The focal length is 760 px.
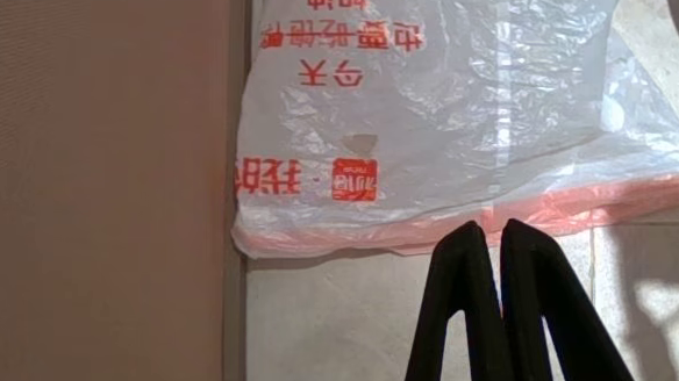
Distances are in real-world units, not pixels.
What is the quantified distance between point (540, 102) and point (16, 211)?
0.39 m

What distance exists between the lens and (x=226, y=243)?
24.07 inches

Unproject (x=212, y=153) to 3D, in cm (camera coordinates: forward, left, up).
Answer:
(58.9, 9.4, 2.6)

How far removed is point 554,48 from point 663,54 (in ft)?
0.54

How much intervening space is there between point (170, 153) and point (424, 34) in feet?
0.68

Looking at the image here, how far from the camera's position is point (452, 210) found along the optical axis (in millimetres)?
608

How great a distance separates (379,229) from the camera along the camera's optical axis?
24.00 inches

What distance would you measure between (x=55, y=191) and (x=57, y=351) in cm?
7.1

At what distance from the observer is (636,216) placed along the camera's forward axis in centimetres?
65.0

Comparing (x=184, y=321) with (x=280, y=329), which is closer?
(x=184, y=321)

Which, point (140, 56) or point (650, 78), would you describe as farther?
point (650, 78)

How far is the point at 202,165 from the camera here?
1.868 feet

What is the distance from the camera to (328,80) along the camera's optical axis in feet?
1.94

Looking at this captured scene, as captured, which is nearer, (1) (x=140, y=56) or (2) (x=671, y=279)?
(1) (x=140, y=56)

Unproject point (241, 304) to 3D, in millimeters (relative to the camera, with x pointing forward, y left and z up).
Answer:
(639, 81, -95)

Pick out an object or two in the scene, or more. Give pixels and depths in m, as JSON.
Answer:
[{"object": "new bag", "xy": [450, 73], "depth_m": 0.583}]

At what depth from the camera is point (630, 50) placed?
63.2 cm

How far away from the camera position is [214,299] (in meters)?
0.59
